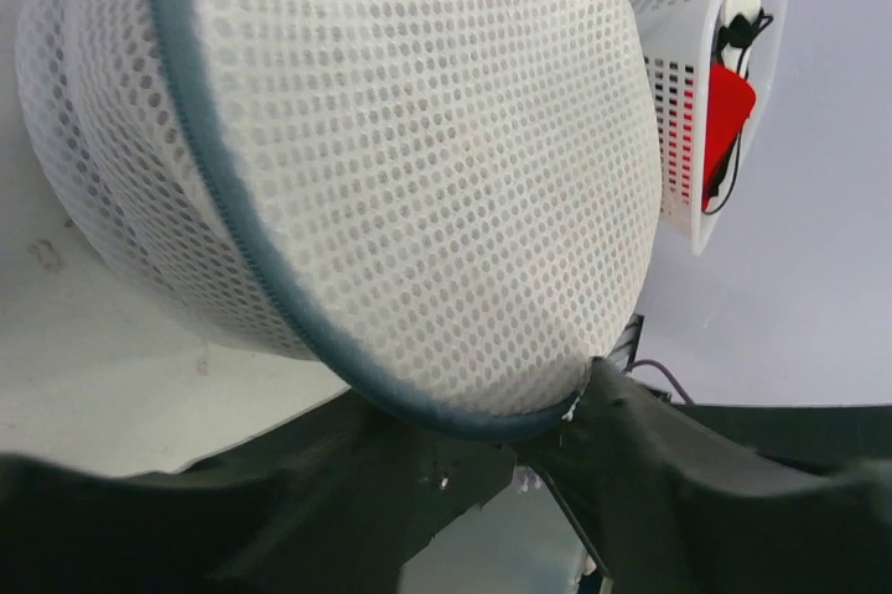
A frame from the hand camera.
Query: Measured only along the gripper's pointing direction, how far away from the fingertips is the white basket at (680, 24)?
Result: 34.2 cm
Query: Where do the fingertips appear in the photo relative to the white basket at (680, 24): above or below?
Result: below
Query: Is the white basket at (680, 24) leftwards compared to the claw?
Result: nope
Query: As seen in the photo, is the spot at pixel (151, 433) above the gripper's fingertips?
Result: nope
